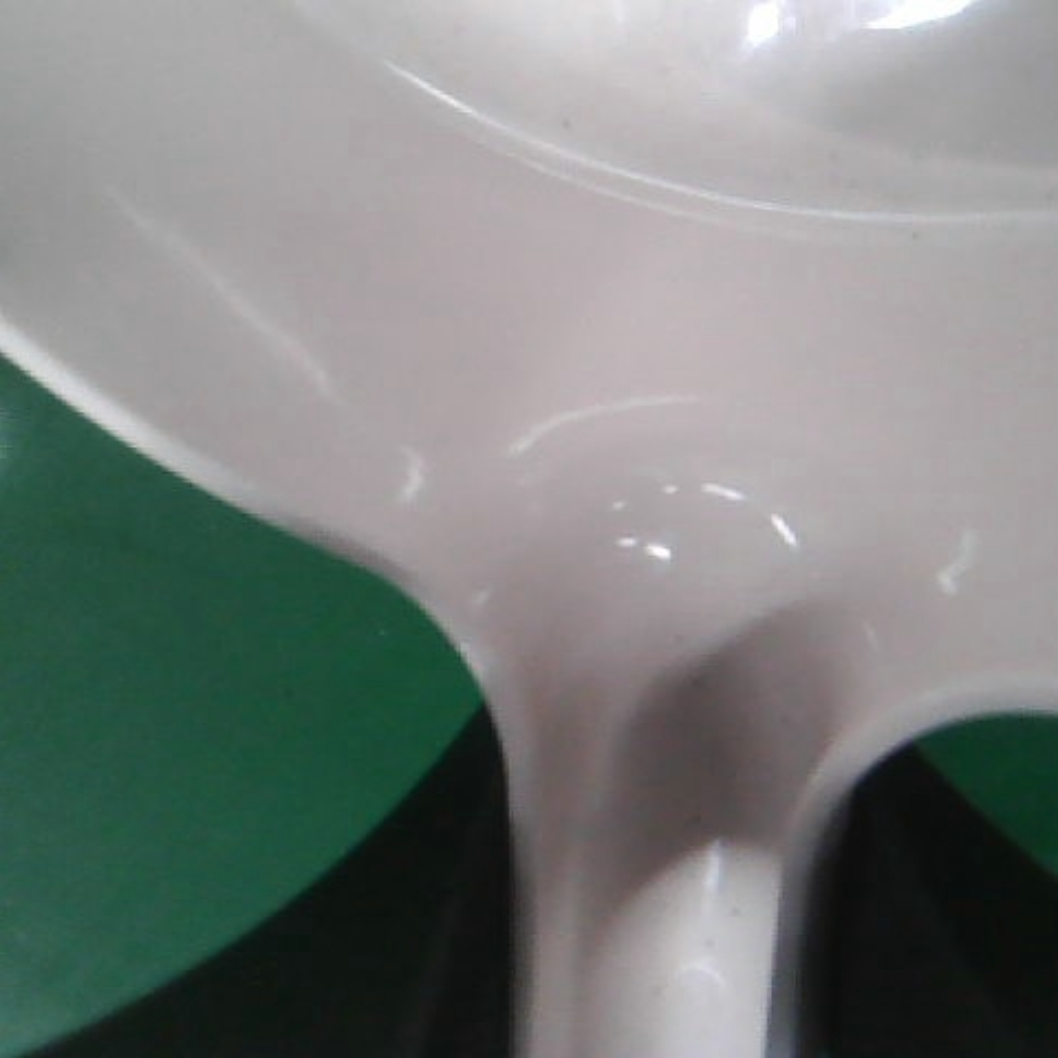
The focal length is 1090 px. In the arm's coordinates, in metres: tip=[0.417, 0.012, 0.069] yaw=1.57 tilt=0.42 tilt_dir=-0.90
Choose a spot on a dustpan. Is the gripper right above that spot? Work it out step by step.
Dustpan: pixel (724, 397)
Going straight down, the gripper lands at: (671, 753)
Gap right in the picture ≈ -0.002 m
Gap up in the picture ≈ 0.033 m
Picture right, in the arm's axes = (cos(yaw), sin(yaw)) = (cos(1.57), sin(1.57)) = (0.001, 1.000)
Picture up, in the arm's axes = (-sin(yaw), cos(yaw)) = (-1.000, 0.001)
Move = gap right × picture right + gap up × picture up = -0.002 × (0.001, 1.000) + 0.033 × (-1.000, 0.001) = (-0.033, -0.002) m
Target = tip + move = (0.417, 0.012) + (-0.033, -0.002) = (0.384, 0.010) m
Length of the move = √((-0.033)² + (-0.002)²) = 0.033 m
Lined up (within 0.02 m)? 0.033 ≥ 0.02, so no
